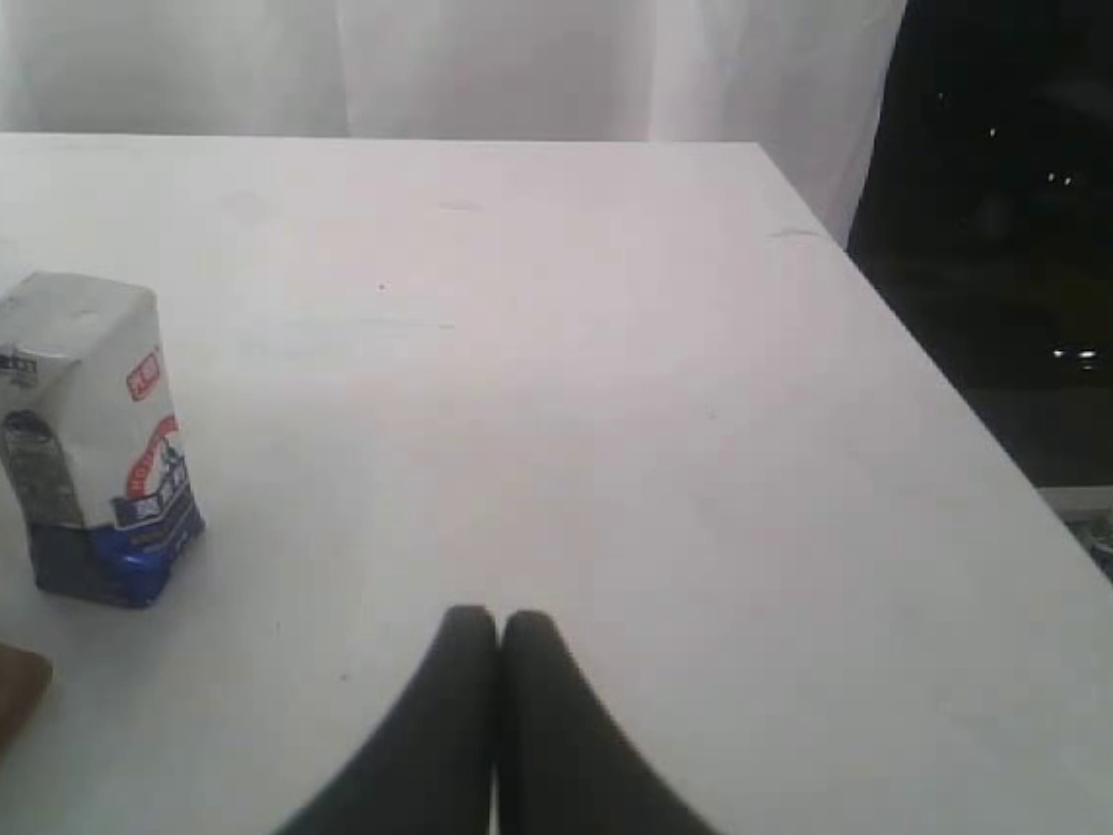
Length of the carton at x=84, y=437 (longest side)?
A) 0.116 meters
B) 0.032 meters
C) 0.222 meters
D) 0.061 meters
A) 0.116 meters
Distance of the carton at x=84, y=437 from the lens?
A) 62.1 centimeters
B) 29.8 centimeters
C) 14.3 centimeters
B) 29.8 centimeters
